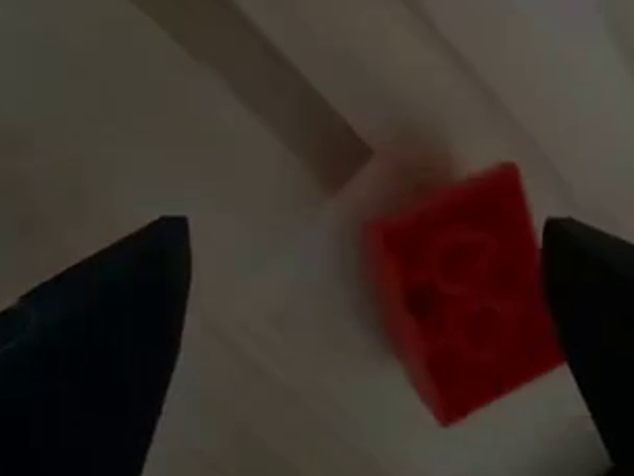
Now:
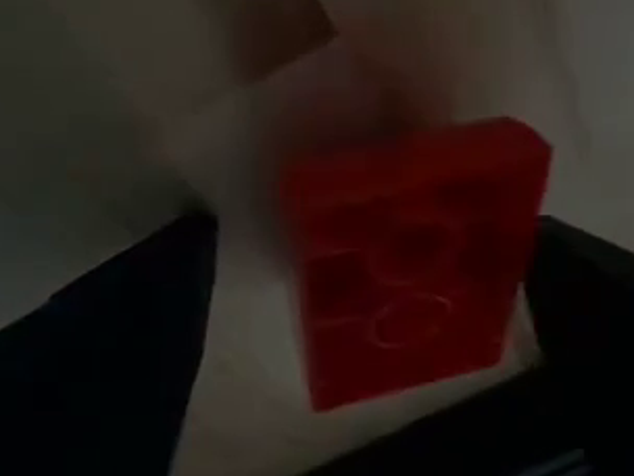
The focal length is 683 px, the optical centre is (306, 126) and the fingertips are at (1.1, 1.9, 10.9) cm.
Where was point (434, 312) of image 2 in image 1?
[493, 317]
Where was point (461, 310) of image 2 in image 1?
[510, 313]
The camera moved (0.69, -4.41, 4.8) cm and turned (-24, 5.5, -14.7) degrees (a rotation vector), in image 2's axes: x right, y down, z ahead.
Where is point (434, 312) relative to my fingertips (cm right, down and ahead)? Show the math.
Same point in image 1: (493, 317)
Lens distortion: small
Without the rotation = (493, 317) rotated by (24, -5.5, 14.7) degrees = (403, 58)
Disparity in y = 58 - 312 = -254 px
Pixels from centre = 58 - 126 = -68 px
Depth = (focal length × move down - pixels from centre × move ahead) / disparity = (683 × (-4.41) - (-68) × 4.8) / (-254) = (-3012.03 - (-326.4)) / (-254) = -2685.63 / (-254) = 10.6 cm
Right of the camera = (x - centre x) × depth / focal length = (434 - 306) × 10.6 / 683 = 2.0 cm
Down from the camera = (y - centre y) × depth / focal length = (312 - 126) × 10.6 / 683 = 2.9 cm
Offset = (right, down, depth) - fingertips = (2.0, 2.9, 10.6) - (1.1, 1.9, 10.9) = (0.9, 1.0, -0.3) cm
Would the fingertips close on that exact spot? yes
